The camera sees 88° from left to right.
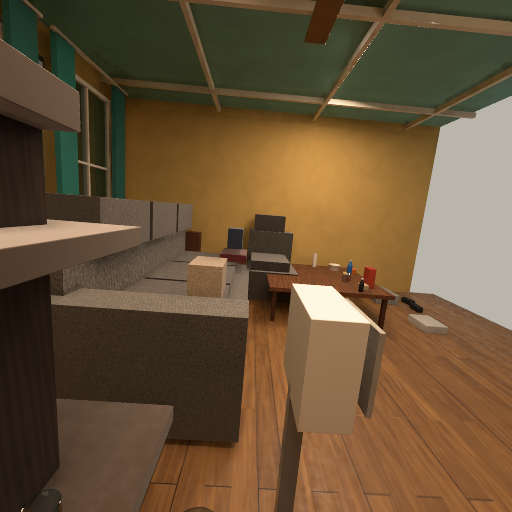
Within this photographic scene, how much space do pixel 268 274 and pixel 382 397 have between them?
79.91 inches

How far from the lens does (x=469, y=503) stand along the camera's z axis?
1.293 meters

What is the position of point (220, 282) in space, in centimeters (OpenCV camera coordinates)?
(-22.6, 16.8, 168.7)

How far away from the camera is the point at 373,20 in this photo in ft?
6.946

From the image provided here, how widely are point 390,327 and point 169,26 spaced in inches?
160.75

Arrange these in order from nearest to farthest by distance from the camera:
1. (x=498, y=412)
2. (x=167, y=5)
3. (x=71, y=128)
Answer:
1. (x=71, y=128)
2. (x=498, y=412)
3. (x=167, y=5)

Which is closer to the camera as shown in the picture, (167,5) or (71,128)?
(71,128)

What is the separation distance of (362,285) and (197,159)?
3.374m

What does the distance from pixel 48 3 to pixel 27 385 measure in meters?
3.392

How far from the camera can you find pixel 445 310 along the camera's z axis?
4200 mm

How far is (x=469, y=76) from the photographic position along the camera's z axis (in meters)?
2.970

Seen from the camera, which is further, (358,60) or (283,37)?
(358,60)

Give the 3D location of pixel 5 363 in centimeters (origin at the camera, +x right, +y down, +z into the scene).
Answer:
(-48.8, 20.9, 51.6)

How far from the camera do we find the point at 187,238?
4585 mm

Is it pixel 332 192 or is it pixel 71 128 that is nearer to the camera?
pixel 71 128

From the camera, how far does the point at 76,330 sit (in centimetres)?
133.7

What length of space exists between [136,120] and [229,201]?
2044 mm

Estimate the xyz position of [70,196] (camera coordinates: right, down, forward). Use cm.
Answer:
(-108.6, -34.8, 155.3)

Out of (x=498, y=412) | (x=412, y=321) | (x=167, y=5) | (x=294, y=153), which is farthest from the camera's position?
(x=294, y=153)

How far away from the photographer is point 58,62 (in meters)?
2.592

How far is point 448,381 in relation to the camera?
229.1 cm

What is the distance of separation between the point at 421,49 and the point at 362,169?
2.166 metres

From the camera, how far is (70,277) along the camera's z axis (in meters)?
1.473
